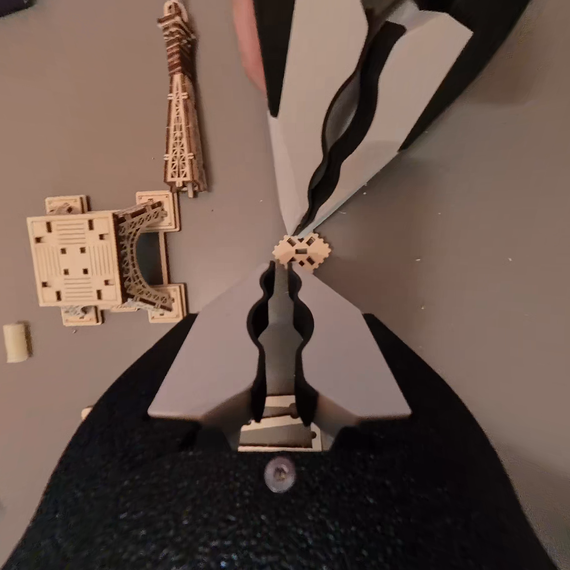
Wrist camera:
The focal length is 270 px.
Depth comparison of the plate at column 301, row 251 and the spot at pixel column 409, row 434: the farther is the plate at column 301, row 251.
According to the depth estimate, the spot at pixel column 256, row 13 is 8.3 cm from the camera.
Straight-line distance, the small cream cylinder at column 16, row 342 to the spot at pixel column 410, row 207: 27.1 cm.
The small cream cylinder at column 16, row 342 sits 17.5 cm from the camera.
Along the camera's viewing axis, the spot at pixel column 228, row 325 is 9.1 cm out.
